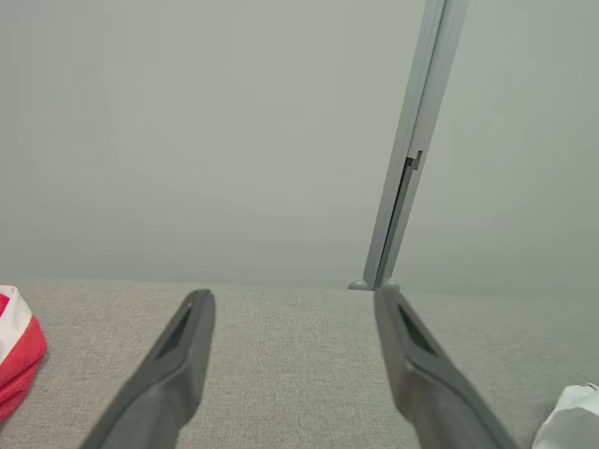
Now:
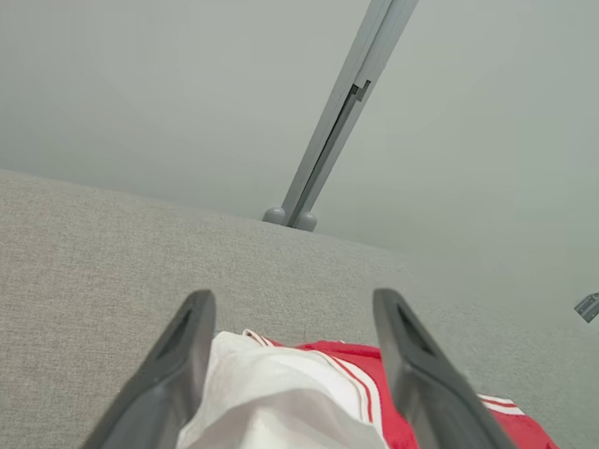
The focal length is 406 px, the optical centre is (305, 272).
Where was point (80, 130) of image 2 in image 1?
[185, 244]
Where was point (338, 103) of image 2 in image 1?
[397, 177]
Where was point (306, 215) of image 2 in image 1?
[387, 282]
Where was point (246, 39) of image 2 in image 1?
[307, 143]
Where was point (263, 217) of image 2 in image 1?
[346, 288]
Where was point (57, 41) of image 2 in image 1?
[162, 179]
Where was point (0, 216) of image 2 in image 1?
[136, 312]
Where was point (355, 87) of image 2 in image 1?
[409, 159]
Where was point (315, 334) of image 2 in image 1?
hidden
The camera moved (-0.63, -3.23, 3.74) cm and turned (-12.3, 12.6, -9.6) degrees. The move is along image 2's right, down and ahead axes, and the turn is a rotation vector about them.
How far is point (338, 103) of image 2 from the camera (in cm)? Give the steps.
Match in image 1: (397, 177)
Lens distortion: small
With the camera's turn undone = (397, 177) rotated by (12.3, -12.6, 9.6) degrees = (332, 94)
Disparity in y = 94 - 103 = -9 px, too small to triangulate
Estimated depth ~ 67.0 cm
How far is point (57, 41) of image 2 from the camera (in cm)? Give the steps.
Match in image 1: (162, 179)
Lens distortion: too large to triangulate
Estimated depth ~ 51.8 cm
